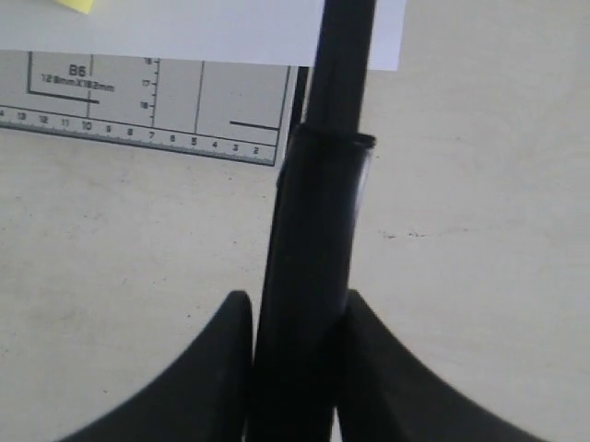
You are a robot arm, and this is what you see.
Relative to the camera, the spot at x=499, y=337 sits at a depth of 284 millimeters.
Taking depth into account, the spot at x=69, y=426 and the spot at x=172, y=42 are 249 millimeters apart.
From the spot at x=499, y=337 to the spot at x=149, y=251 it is 220 millimeters.
